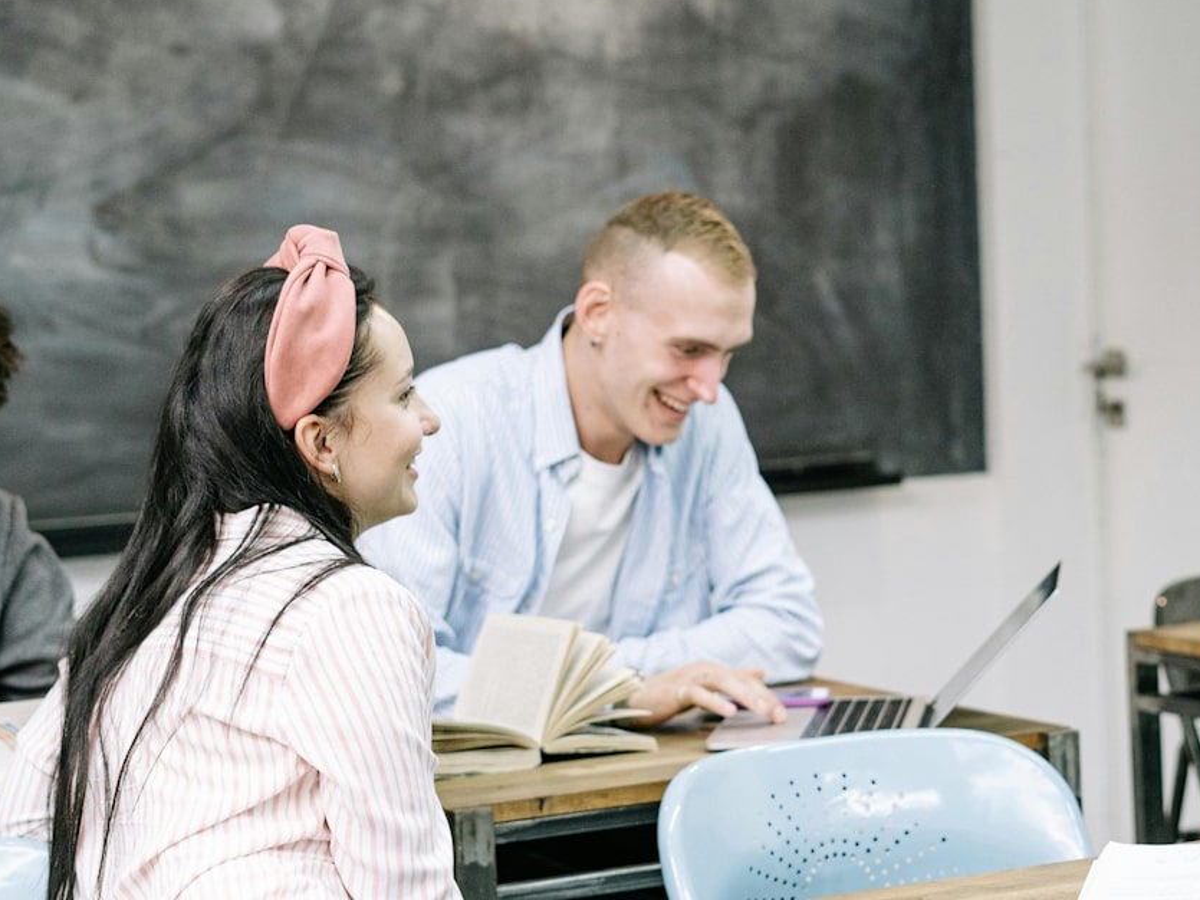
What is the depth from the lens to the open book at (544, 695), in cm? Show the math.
Edges: (432, 742), (656, 742)
Real size across the view ~ 26.3 cm
Size in pixels = 656 - 432 = 224 px
Focal length ~ 1940 px
Depth = focal length * real size / size in pixels = 1940 * 26.3 / 224 = 227.8 cm
